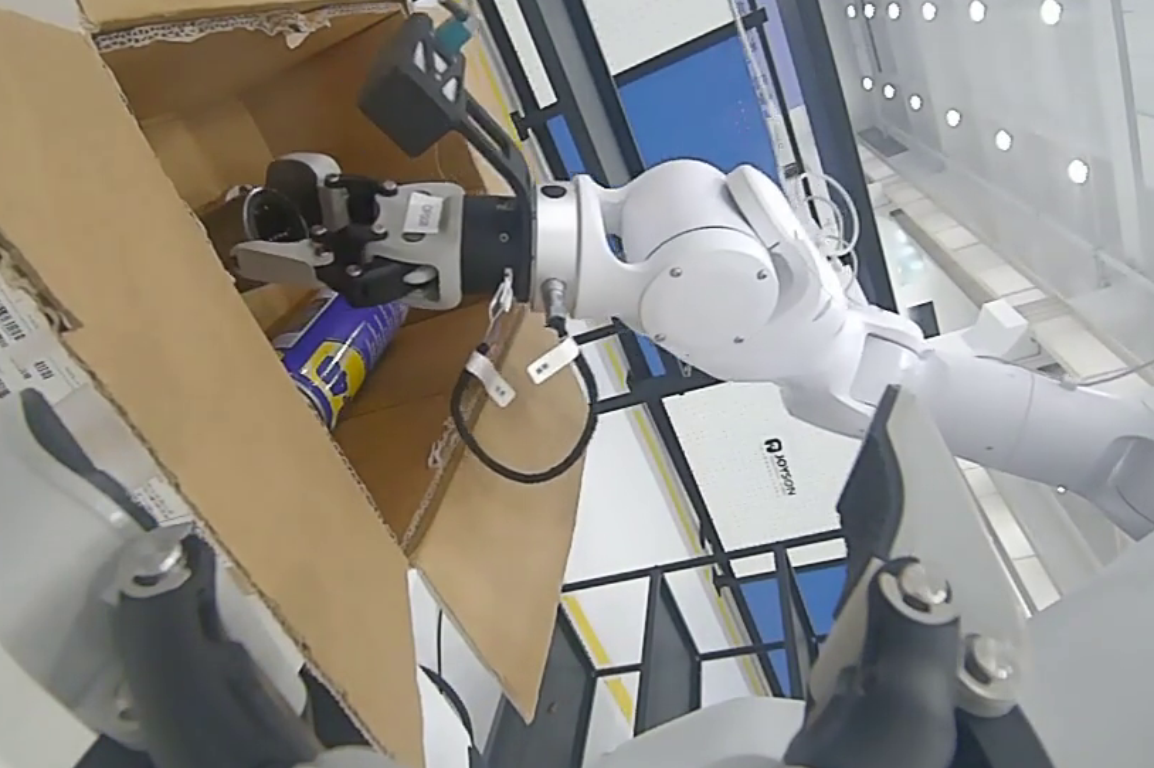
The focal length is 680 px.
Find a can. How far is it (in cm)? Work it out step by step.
Position in the image: (331, 352)
Opposite edges: (301, 322), (370, 369)
Size in pixels = sqrt((370 - 301)**2 + (369 - 322)**2) = 83 px
Real size ~ 5.3 cm
Depth = focal length * real size / size in pixels = 680 * 5.3 / 83 = 43.4 cm
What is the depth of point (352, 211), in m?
0.39
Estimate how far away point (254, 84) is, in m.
0.48
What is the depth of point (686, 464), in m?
3.77
